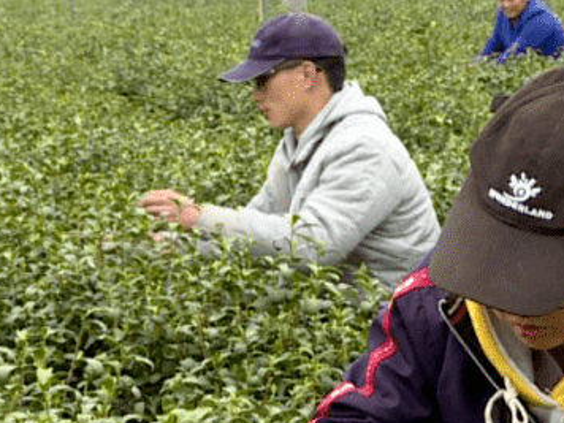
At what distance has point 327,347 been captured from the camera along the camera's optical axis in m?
4.57

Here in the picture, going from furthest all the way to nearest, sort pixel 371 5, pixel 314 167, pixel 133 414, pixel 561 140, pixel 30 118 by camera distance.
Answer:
1. pixel 371 5
2. pixel 30 118
3. pixel 314 167
4. pixel 133 414
5. pixel 561 140

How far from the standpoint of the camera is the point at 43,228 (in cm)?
600

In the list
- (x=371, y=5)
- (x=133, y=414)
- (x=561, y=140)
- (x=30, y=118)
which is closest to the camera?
(x=561, y=140)

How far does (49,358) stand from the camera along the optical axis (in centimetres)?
495

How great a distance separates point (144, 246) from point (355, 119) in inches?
29.9

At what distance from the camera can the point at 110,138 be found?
29.6ft

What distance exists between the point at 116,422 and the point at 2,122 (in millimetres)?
7096

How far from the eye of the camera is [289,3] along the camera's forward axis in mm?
17086

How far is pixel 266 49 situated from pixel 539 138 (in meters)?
2.97

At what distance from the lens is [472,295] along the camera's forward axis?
2640 mm

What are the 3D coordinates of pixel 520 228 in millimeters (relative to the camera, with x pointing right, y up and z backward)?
(353, -26, -2655)

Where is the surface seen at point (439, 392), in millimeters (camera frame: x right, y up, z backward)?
(263, -303, -3004)

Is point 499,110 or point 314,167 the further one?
point 314,167

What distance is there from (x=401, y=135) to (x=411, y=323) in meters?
7.33

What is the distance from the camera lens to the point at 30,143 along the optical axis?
9406mm

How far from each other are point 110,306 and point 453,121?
5484 mm

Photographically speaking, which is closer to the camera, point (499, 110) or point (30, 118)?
point (499, 110)

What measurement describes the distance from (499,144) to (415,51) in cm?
1318

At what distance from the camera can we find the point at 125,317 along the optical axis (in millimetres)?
5068

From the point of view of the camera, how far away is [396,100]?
1131 cm

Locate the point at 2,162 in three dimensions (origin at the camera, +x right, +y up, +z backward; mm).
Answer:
(-1228, 216, -8140)

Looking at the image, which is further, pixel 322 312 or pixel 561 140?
pixel 322 312
